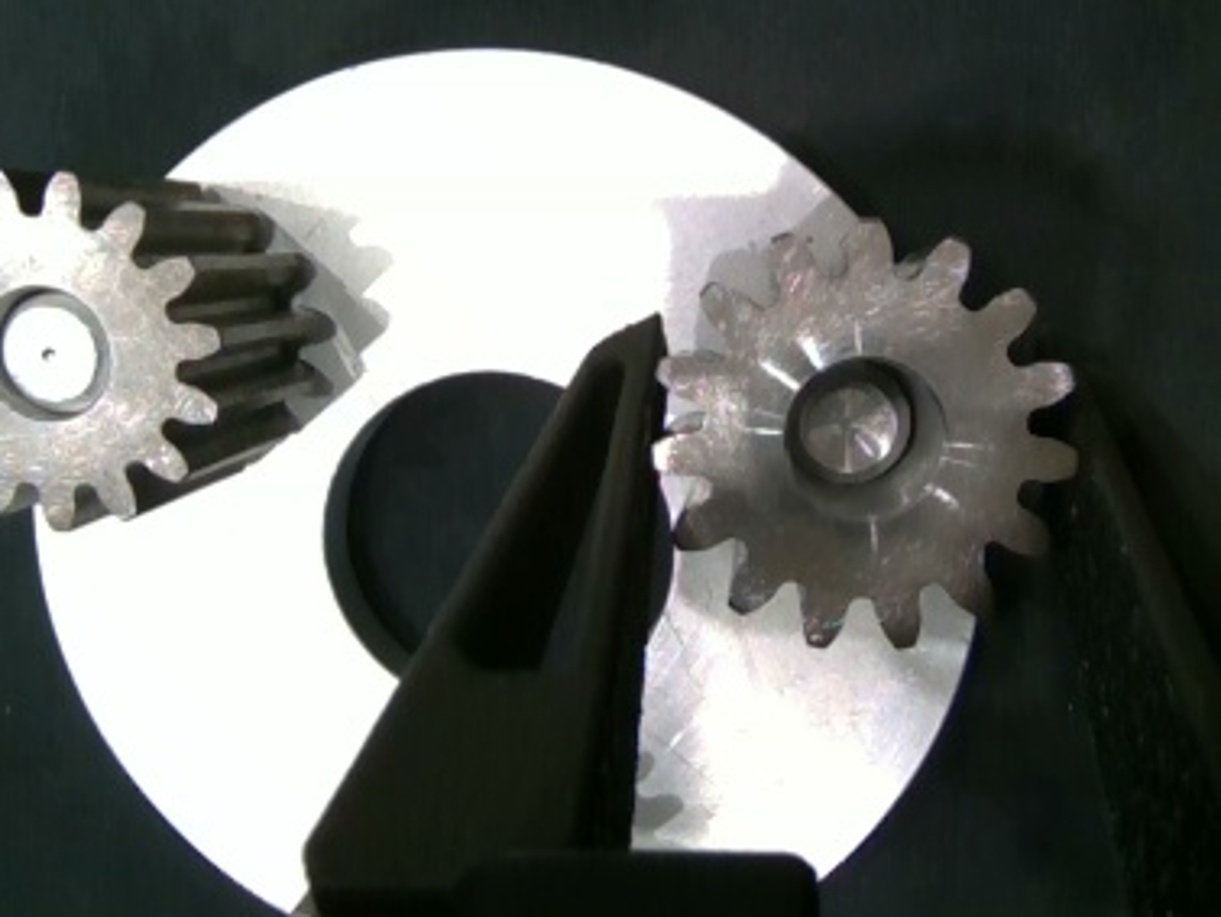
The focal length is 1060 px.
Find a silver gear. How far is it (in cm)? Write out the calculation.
Location: (856, 442)
Edge pixels: (672, 426), (1048, 440)
Span in the image = √((1048 - 672)² + (440 - 426)²) = 376 px
Physical span ≈ 3.7 cm
Depth = focal length · physical span / span in the image = 1060 · 3.7 / 376 = 10.4 cm
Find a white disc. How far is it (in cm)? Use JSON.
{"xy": [516, 192], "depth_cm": 13.6}
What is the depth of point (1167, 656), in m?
0.079
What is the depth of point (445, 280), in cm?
13.8
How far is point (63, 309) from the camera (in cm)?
11.3
